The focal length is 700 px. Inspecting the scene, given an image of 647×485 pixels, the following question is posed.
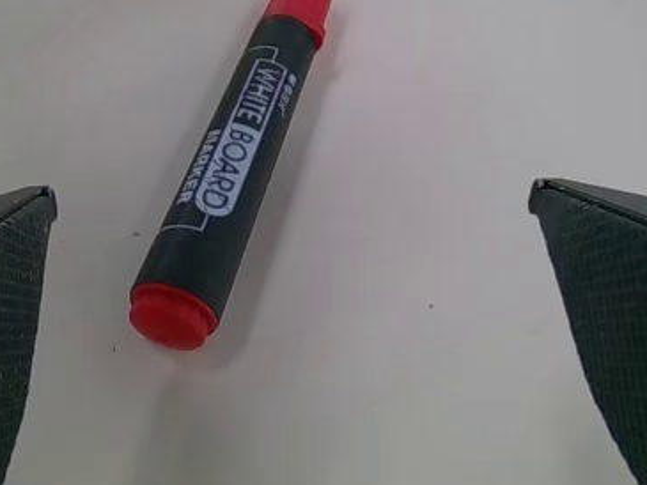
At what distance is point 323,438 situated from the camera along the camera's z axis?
0.137 metres

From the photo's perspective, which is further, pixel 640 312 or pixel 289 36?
pixel 289 36

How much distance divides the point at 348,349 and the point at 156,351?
0.129 ft

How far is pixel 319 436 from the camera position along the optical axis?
13.6 centimetres

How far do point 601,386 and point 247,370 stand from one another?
6.9cm

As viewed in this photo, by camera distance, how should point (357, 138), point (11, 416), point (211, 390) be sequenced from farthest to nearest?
point (357, 138) > point (211, 390) > point (11, 416)

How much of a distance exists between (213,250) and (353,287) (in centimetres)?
4.1

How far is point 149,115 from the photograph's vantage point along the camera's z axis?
167mm

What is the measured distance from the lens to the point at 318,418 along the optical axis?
0.455ft

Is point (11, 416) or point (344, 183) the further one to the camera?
point (344, 183)

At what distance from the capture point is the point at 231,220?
135mm

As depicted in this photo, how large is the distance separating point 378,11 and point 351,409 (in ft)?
0.426

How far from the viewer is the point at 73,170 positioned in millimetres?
151

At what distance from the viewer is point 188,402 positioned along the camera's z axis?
0.132 meters

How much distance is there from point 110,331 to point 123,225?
0.026 m

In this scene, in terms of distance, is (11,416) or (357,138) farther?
(357,138)

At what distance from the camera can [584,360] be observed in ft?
0.313

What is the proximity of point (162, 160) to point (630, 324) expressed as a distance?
109 millimetres

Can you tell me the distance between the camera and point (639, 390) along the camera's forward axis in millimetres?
83

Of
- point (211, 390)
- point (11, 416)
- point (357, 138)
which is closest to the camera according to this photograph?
point (11, 416)

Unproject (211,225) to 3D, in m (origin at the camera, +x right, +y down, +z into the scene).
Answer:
(-0.021, -0.003, 0.132)

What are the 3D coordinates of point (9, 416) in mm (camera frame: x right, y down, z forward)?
(-36, 20, 78)

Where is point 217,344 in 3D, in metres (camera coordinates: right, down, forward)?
(-0.021, 0.020, 0.142)
